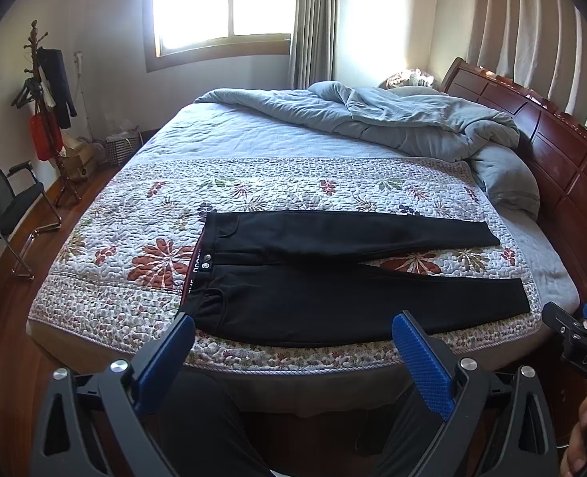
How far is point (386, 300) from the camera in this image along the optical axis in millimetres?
483

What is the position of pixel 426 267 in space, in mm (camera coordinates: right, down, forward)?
(333, 70, 547)

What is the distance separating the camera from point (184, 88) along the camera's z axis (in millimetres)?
1848

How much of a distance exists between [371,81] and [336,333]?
7.476 ft

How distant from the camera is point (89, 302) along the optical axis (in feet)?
1.421

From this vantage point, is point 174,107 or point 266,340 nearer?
point 266,340

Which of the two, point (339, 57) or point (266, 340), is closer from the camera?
point (266, 340)

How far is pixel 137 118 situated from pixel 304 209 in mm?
2411

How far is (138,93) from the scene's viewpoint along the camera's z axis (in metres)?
1.783

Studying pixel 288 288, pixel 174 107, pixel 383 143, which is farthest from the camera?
pixel 174 107

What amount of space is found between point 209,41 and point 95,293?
226.0cm

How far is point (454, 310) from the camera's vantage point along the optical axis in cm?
45.3

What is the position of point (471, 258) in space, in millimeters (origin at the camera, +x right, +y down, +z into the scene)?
(505, 54, 560)

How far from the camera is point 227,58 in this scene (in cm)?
170.2

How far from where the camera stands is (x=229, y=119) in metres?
1.281

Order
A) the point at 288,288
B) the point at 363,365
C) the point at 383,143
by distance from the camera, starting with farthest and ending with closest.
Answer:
the point at 383,143, the point at 288,288, the point at 363,365

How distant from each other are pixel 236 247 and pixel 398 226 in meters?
0.441

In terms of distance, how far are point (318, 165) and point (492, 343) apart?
82.9 cm

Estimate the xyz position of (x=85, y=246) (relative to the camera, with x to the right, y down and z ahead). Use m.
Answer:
(-0.637, 0.020, 0.545)

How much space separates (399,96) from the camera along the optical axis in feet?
4.036

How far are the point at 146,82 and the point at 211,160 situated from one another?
1824mm

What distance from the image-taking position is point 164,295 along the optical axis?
1.557ft

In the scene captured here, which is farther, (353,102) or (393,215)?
(353,102)
